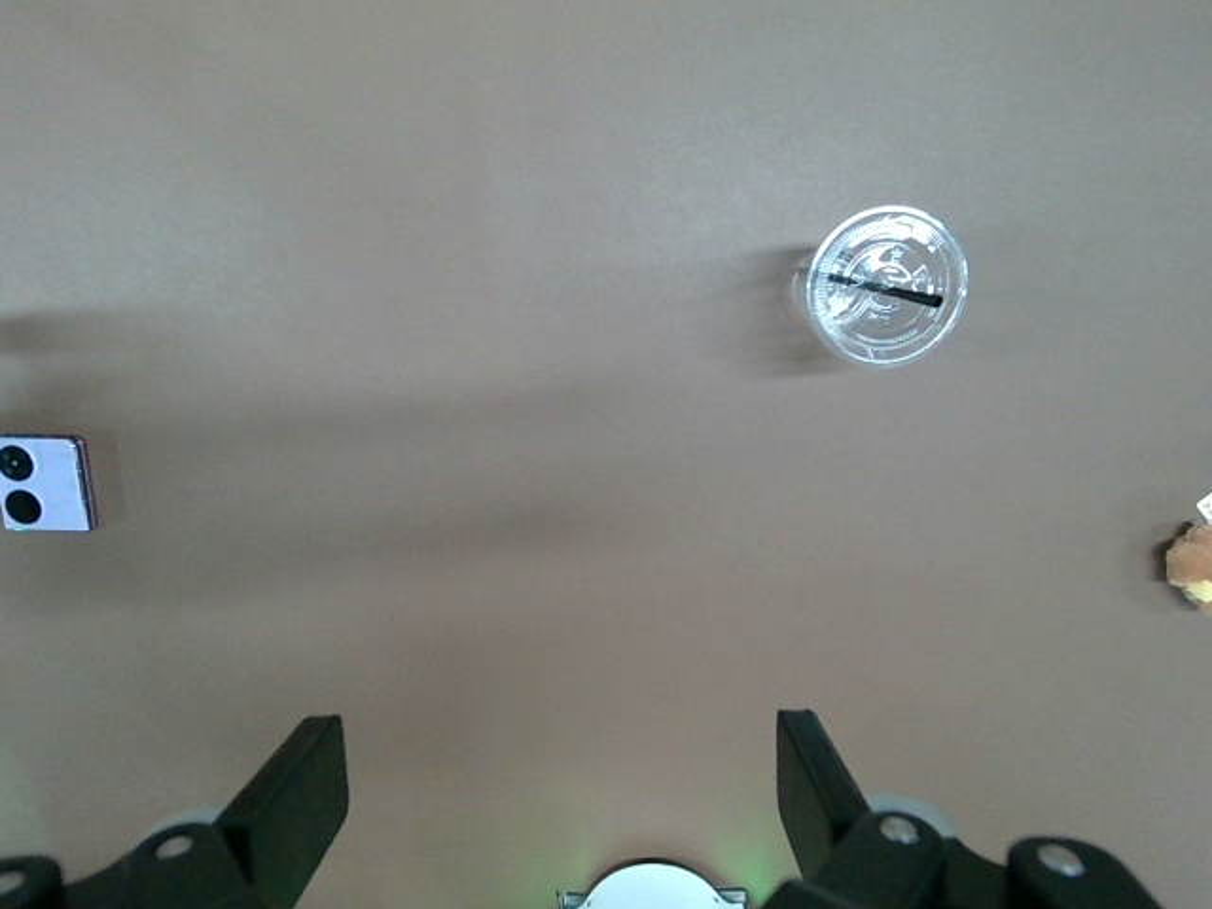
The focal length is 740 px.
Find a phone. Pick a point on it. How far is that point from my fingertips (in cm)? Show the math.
Where the fingertips would meet: at (562, 724), depth ~ 16.4 cm
Phone: at (44, 468), depth ~ 63.0 cm
Ahead = object depth - fingertip depth = 63.0 - 16.4 = 46.6 cm
Right of the fingertips ~ -48.1 cm
Down from the fingertips ~ -5.0 cm
Straight-line distance = sqrt(ahead**2 + right**2 + down**2) = sqrt(46.6**2 + (-48.1)**2 + (-5.0)**2) = 67.2 cm
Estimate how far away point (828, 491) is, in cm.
61.6
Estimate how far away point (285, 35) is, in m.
0.56
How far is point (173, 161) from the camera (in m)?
0.58
